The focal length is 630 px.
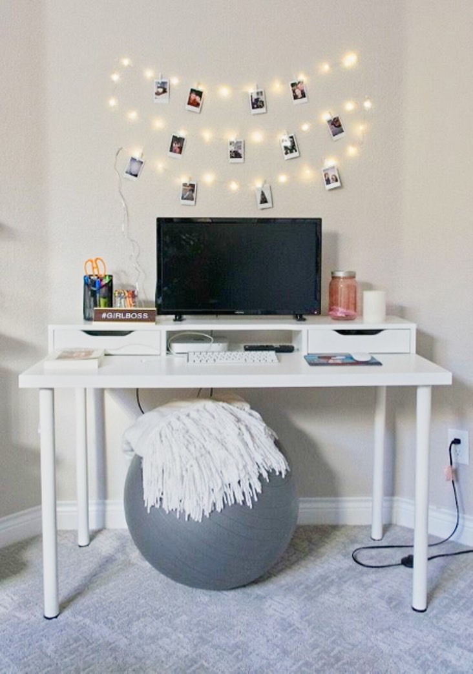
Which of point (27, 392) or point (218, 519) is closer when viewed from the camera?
point (218, 519)

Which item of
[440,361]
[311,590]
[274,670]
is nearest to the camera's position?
[274,670]

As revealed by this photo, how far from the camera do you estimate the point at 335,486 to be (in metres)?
2.53

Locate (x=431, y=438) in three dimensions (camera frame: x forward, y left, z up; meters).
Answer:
(2.39, -0.74, -0.39)

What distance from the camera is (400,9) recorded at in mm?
2324

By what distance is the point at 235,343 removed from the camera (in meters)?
2.44

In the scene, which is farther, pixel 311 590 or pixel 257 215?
pixel 257 215

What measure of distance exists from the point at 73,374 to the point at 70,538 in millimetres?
900

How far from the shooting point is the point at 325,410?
251cm

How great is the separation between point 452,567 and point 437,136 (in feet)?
4.98

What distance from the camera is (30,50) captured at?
2273mm

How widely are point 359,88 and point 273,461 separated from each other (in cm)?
143

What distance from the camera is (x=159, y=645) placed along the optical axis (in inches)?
67.6

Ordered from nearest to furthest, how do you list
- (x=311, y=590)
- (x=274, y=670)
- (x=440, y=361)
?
(x=274, y=670) < (x=311, y=590) < (x=440, y=361)

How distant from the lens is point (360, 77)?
2361 millimetres

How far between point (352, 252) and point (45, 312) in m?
1.19

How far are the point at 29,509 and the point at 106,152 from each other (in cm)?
138

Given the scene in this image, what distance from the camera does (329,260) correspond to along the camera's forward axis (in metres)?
2.44

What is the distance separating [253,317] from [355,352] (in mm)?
482

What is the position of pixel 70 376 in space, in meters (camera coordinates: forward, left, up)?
(1.76, 0.46, -0.11)

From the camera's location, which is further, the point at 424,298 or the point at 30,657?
the point at 424,298

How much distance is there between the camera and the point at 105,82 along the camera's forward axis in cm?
232

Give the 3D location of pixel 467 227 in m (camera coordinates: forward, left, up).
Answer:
(2.25, -0.82, 0.39)
